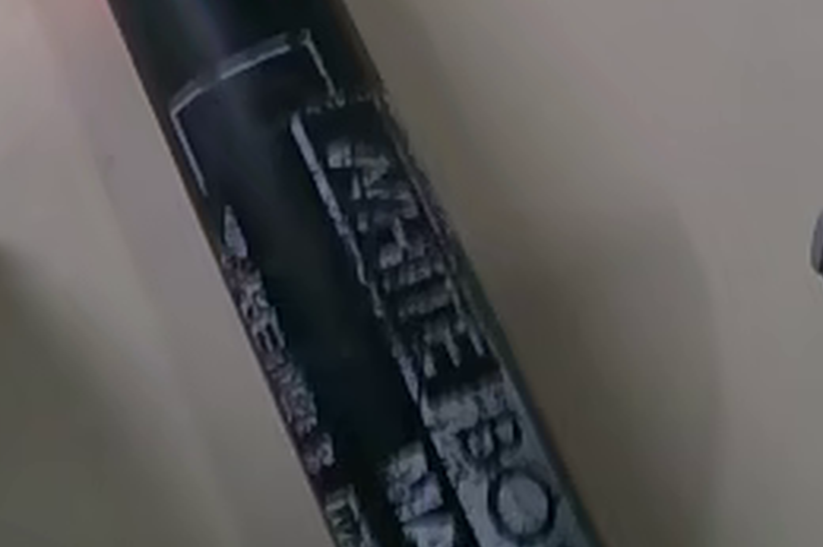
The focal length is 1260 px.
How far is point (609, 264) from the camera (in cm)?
10.8
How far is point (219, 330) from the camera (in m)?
0.102
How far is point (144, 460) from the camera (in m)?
0.098
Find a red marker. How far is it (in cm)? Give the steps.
Pixel: (308, 346)
Edge pixels: (252, 341), (458, 243)
Apparent size = √((458 − 252)² + (341 − 243)²) = 228 px
Physical size ≈ 1.6 cm
Depth = focal length × physical size / apparent size = 1260 × 1.6 / 228 = 8.8 cm
